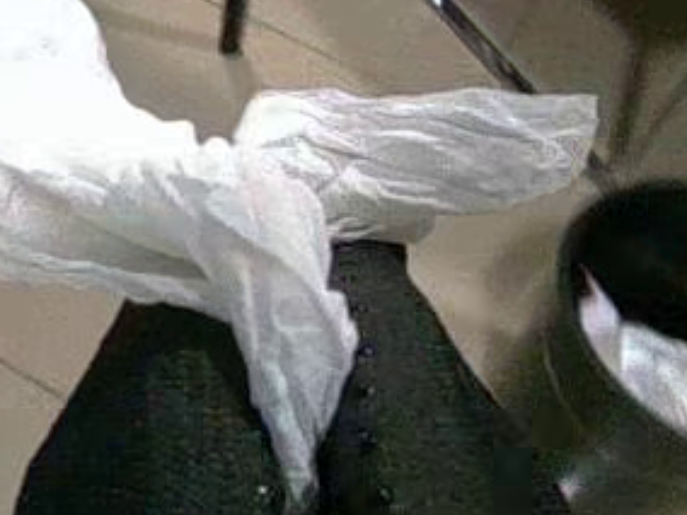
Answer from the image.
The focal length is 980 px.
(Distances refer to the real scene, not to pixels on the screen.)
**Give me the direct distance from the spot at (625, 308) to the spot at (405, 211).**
87.6 cm

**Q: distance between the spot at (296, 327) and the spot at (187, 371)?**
0.8 cm

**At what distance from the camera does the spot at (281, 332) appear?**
6.5 cm

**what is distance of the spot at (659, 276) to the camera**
91.9 cm

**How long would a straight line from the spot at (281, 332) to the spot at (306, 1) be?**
120.1 cm

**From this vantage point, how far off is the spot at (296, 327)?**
6.5 cm

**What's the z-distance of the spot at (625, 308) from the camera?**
92.6 cm

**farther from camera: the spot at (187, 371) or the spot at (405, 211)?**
the spot at (405, 211)

